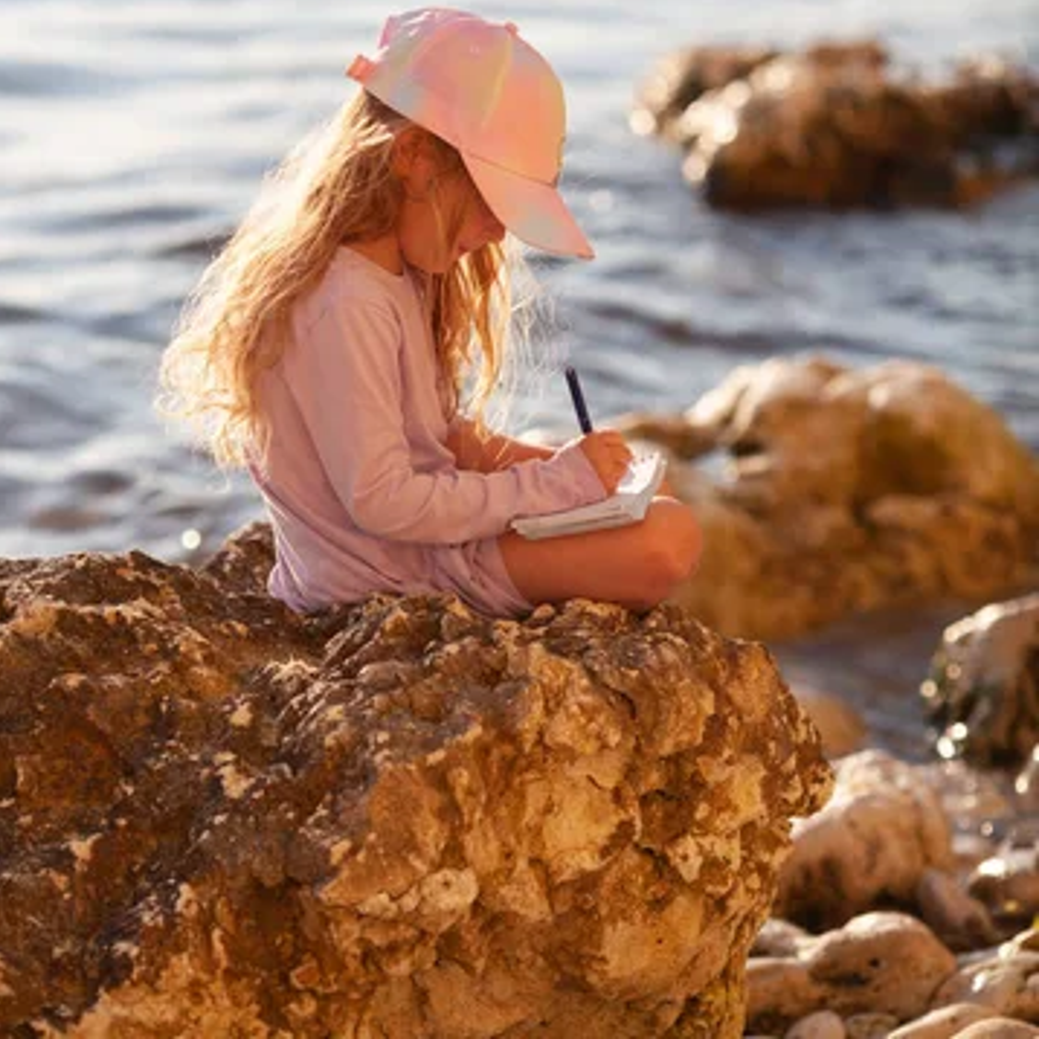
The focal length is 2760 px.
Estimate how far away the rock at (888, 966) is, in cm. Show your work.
Opposite edges: (803, 964), (956, 964)
True size ~ 26.5 cm
Size in pixels = 956 - 803 = 153 px
Depth = focal length * true size / size in pixels = 2760 * 26.5 / 153 = 478.0 cm
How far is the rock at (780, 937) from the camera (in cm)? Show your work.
Opposite edges: (754, 940), (811, 940)
True size ~ 10.2 cm
Size in pixels = 811 - 754 = 57 px
Depth = focal length * true size / size in pixels = 2760 * 10.2 / 57 = 493.9 cm
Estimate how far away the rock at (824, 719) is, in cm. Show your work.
Opposite edges: (805, 686), (844, 757)
True size ~ 17.9 cm
Size in pixels = sqrt((844 - 805)**2 + (757 - 686)**2) = 81 px
Depth = focal length * true size / size in pixels = 2760 * 17.9 / 81 = 609.9 cm
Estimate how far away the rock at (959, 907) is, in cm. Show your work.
Opposite edges: (923, 873), (988, 947)
True size ~ 18.2 cm
Size in pixels = sqrt((988 - 923)**2 + (947 - 873)**2) = 98 px
Depth = focal length * true size / size in pixels = 2760 * 18.2 / 98 = 512.6 cm
